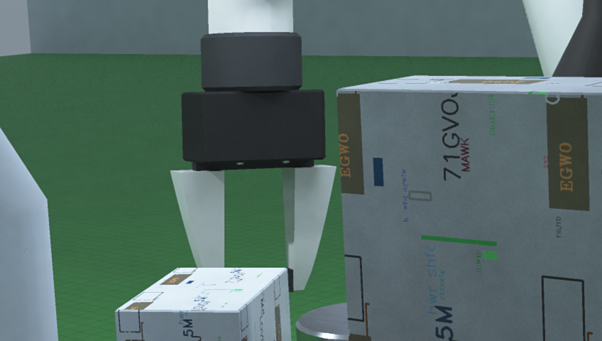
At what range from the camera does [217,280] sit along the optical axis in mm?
709

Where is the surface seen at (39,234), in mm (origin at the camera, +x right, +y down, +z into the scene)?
(-99, 24, 538)

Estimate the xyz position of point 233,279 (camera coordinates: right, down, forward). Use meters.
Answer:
(-0.034, 0.054, 0.710)

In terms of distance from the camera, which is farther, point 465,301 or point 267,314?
point 267,314

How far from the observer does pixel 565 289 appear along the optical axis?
1.723ft

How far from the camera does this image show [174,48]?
5.342 meters

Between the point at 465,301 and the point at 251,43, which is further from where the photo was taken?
the point at 251,43

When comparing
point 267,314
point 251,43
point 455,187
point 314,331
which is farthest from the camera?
point 251,43

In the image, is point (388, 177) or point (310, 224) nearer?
point (388, 177)

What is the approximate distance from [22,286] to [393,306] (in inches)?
5.88

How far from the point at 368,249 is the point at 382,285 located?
16mm

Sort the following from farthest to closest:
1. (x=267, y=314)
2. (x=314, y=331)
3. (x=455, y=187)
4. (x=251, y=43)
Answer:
(x=251, y=43)
(x=314, y=331)
(x=267, y=314)
(x=455, y=187)

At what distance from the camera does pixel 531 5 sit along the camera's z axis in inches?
41.96

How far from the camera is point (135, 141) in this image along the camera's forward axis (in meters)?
2.692

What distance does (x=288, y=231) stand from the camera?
1.033m

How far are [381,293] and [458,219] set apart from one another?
0.167 feet

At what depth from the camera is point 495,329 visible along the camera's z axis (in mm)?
547

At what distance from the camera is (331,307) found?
0.835 metres

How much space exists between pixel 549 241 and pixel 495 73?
3274mm

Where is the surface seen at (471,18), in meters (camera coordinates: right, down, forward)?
(0.526, -0.469, 4.393)

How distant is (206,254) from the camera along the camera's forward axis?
1.001 meters

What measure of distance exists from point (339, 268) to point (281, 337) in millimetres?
768

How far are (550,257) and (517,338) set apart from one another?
3.6 cm
